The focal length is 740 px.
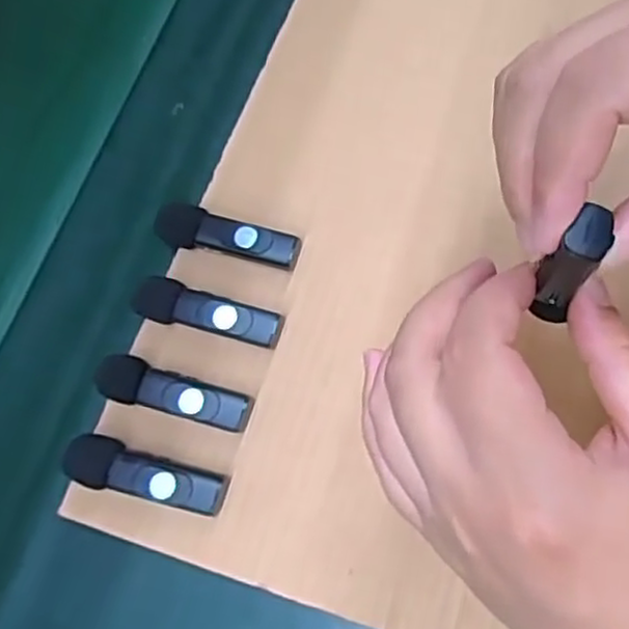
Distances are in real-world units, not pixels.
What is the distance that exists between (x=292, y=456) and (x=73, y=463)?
86 millimetres

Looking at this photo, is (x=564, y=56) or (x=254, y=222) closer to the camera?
(x=564, y=56)

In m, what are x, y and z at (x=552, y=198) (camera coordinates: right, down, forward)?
(0.059, -0.029, 0.174)

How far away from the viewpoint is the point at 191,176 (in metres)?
0.37

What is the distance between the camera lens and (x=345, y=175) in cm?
34.4

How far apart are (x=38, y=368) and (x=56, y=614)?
9.7cm

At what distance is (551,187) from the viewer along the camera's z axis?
172mm

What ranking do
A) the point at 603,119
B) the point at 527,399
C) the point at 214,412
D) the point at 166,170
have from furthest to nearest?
the point at 166,170
the point at 214,412
the point at 527,399
the point at 603,119

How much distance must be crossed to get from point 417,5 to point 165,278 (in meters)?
0.18

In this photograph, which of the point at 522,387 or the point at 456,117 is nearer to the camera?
the point at 522,387

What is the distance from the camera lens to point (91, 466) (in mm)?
331

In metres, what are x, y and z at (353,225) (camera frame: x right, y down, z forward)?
(0.019, -0.042, 0.341)

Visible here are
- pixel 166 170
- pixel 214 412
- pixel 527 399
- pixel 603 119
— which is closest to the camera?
pixel 603 119

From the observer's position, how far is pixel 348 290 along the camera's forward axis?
33.9 centimetres

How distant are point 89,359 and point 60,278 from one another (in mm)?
42

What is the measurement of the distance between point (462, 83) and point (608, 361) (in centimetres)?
19.5

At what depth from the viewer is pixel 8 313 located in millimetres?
368

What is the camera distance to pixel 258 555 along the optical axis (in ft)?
1.06

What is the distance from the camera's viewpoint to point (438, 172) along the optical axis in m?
0.34

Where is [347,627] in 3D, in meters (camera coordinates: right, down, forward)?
(0.016, 0.118, 0.314)

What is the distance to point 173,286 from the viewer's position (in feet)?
1.12

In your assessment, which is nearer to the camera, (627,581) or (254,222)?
(627,581)

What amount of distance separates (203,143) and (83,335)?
0.10 m
